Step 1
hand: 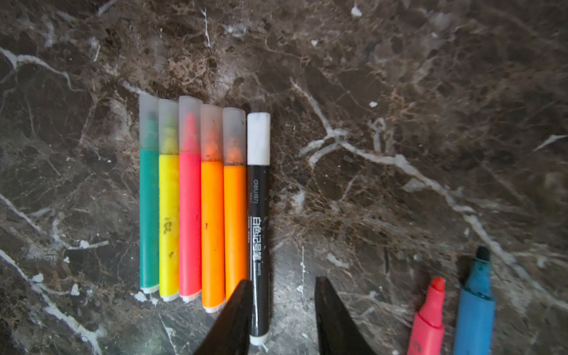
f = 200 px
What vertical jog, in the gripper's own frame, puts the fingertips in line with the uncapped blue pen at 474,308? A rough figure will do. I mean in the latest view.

Shift 3 centimeters down to line up.

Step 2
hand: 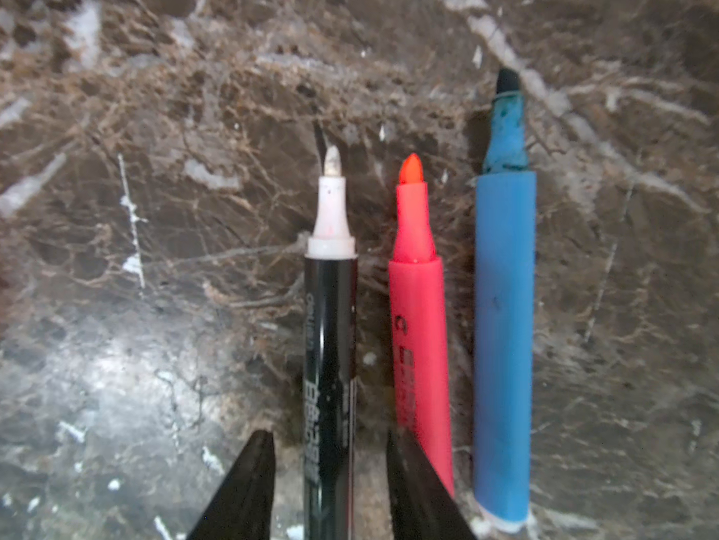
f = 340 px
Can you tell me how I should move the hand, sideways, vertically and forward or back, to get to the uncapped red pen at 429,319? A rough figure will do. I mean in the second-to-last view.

Travel 9 centimeters to the right, 4 centimeters down and 1 centimeter forward.

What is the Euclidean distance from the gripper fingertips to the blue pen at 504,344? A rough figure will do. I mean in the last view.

approx 5 centimeters

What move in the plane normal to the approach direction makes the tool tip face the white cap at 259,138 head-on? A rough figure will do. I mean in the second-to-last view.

Adjust 2 centimeters to the left and 5 centimeters up.

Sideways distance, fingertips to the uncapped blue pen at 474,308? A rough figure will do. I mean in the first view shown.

It's 11 centimeters to the right.

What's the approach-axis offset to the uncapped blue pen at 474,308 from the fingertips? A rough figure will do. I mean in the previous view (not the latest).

1 centimeter more.

